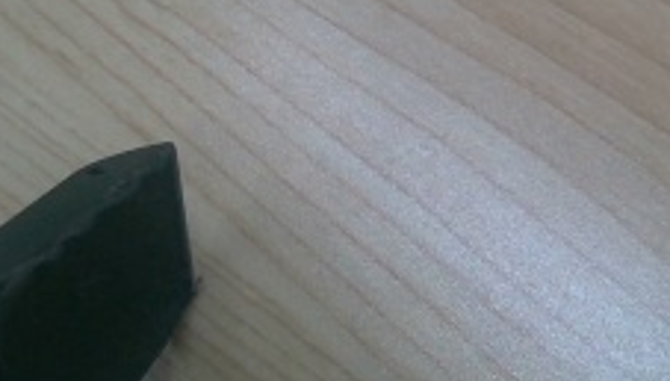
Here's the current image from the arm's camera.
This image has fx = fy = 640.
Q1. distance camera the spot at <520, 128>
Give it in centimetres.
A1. 10.4 centimetres from the camera.

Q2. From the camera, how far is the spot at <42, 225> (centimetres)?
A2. 7.0 centimetres from the camera.

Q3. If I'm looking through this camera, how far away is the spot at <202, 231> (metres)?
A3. Looks like 0.107 metres.

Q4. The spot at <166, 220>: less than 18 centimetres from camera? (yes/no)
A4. Yes

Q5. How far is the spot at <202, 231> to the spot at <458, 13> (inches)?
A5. Around 2.3 inches, point to point.

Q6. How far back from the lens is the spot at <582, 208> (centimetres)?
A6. 9.8 centimetres.

